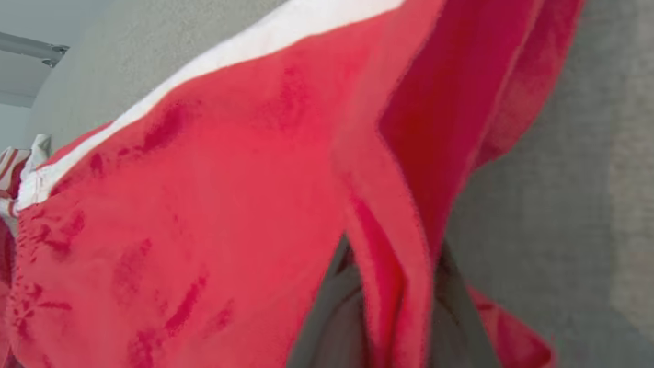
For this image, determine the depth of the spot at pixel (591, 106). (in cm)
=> That's 9.4 cm.
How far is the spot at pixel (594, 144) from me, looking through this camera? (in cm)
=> I'd estimate 9.4 cm.
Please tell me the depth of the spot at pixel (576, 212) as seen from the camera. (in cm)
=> The depth is 9.6 cm.
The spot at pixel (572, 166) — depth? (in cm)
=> Around 9.7 cm.
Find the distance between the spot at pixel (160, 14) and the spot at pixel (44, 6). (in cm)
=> I'd say 65.0 cm.
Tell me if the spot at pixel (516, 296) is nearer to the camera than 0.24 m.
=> yes
